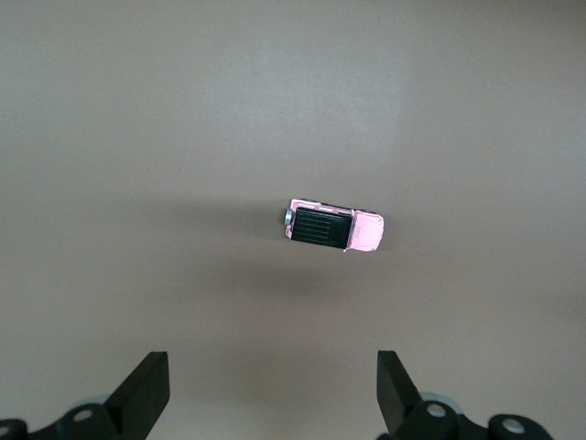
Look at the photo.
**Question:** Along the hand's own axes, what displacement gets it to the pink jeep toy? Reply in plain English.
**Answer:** The displacement from the fingertips to the pink jeep toy in the end-effector frame is 3.2cm to the right, 4.1cm up and 27.2cm forward.

